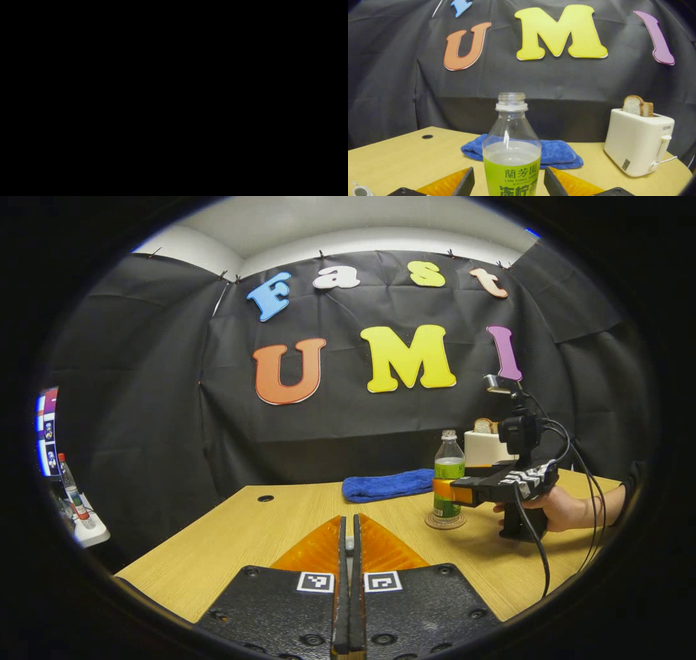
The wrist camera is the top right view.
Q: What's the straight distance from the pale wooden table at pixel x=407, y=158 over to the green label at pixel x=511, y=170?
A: 16.7 inches
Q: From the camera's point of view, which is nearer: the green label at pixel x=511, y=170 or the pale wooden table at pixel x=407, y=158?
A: The green label
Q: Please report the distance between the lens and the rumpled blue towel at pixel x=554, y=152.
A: 14.0 inches
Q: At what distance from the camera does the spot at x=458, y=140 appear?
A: 19.0 inches
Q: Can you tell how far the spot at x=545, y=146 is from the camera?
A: 15.7 inches
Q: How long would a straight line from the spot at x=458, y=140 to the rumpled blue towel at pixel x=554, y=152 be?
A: 14.7 inches
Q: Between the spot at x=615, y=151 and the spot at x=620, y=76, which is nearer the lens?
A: The spot at x=615, y=151
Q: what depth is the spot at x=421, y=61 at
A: 32.0 inches
